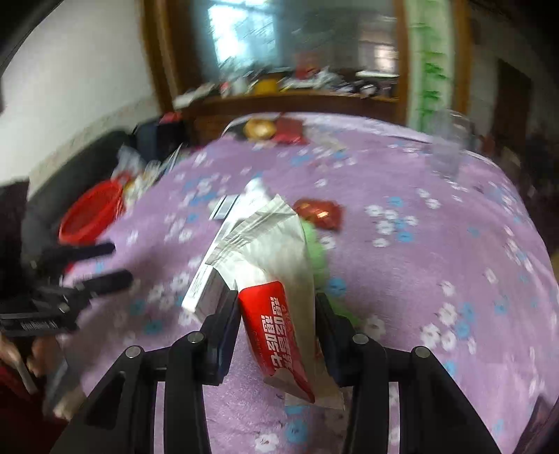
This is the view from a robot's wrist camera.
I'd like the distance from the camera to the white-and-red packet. Around 4.2 inches
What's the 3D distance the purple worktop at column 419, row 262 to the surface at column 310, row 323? Around 7.9 inches
